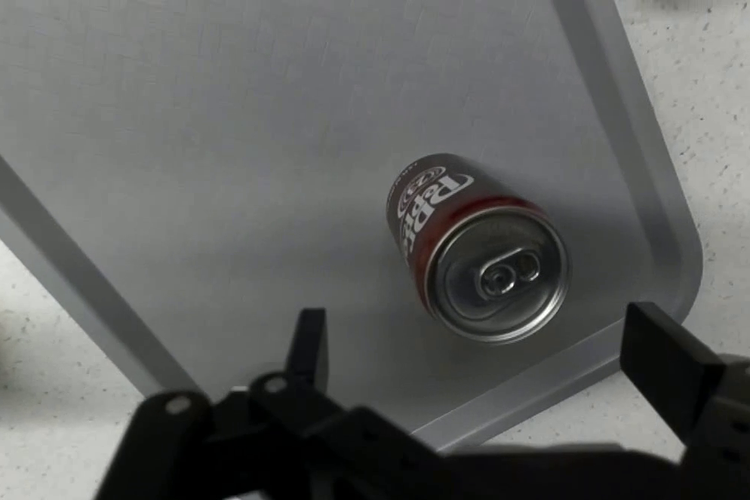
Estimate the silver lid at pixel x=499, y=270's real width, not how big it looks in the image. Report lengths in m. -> 0.051 meters
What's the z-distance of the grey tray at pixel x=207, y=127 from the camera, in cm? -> 27.1 centimeters
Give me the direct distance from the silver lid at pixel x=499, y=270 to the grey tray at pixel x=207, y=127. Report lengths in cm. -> 16.2 centimeters
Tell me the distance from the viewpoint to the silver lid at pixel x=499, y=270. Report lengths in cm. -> 19.7 centimeters
